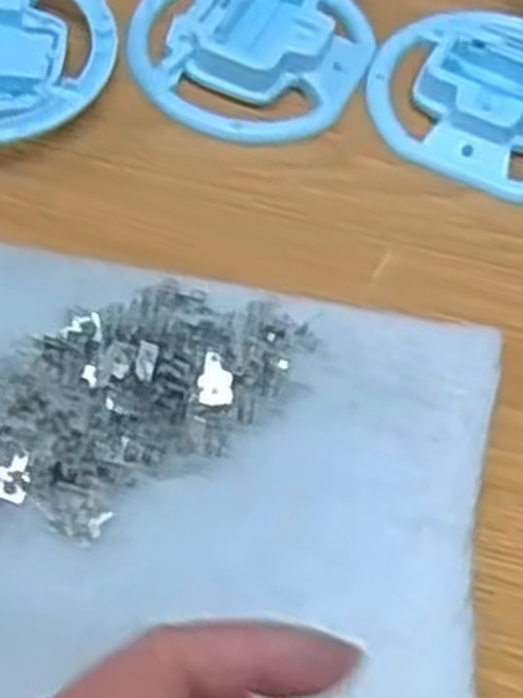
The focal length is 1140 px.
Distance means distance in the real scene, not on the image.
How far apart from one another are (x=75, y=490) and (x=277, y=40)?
8.53 inches

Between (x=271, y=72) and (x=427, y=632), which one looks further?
(x=271, y=72)

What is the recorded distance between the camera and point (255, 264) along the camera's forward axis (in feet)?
1.426

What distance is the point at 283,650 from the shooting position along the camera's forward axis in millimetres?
251

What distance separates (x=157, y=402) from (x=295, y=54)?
0.176m

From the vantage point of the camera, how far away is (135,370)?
1.241 ft

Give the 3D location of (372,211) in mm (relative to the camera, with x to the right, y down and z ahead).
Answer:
(43, -53, 451)

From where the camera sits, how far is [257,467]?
371mm

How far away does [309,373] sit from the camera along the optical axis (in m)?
0.388

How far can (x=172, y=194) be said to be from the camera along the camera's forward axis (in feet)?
1.483

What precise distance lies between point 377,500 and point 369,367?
49 millimetres

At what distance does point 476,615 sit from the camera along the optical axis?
0.361 metres

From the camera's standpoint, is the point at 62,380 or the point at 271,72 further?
the point at 271,72

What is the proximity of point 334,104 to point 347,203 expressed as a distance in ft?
0.164

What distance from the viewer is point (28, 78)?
17.77 inches

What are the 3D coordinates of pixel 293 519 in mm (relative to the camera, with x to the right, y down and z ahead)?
(10, 55, 364)

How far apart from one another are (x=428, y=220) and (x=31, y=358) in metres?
0.167

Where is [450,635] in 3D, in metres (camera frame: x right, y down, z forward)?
(0.057, 0.087, 0.347)

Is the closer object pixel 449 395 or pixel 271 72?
pixel 449 395

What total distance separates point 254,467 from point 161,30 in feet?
0.698

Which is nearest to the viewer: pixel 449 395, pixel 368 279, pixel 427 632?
pixel 427 632

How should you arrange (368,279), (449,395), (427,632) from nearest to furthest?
(427,632)
(449,395)
(368,279)

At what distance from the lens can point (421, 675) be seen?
1.117ft
